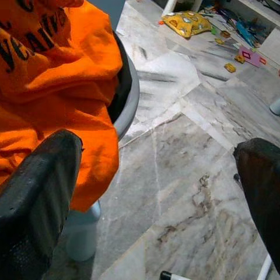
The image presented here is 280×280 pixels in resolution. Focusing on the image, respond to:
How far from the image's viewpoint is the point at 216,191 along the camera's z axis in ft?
3.148

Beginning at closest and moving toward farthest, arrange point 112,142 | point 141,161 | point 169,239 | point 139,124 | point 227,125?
point 112,142
point 169,239
point 141,161
point 139,124
point 227,125

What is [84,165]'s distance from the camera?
0.604 feet

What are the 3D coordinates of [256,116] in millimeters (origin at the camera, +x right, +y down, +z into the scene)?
(677, -137, 1360)

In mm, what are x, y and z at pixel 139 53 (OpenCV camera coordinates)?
(-5, -507, 1375)

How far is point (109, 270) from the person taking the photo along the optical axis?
680 mm

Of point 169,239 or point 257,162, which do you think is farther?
point 169,239

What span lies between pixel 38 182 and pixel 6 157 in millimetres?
121

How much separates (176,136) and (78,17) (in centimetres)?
85.6

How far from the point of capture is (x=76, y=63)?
0.213 meters

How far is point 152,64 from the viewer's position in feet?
4.417

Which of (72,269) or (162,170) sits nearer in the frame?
(72,269)

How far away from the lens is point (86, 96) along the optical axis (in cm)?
22.0

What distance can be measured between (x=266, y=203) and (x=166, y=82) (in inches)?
49.53

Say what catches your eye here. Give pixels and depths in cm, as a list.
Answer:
- shirt [41,117]: 19.4 cm

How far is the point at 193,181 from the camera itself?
3.133 feet

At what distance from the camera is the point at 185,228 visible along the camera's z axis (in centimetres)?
82.8

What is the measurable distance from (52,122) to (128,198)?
0.666 metres
